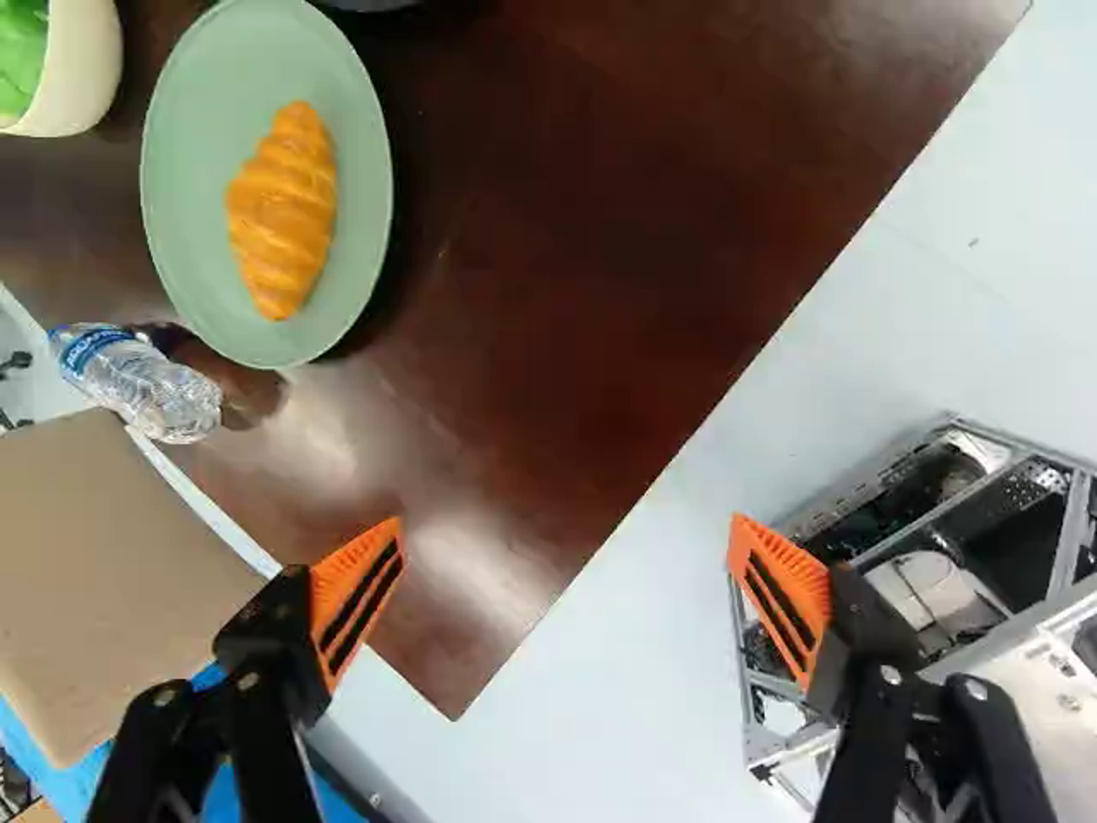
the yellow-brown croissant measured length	13.5 centimetres
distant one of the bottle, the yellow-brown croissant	the bottle
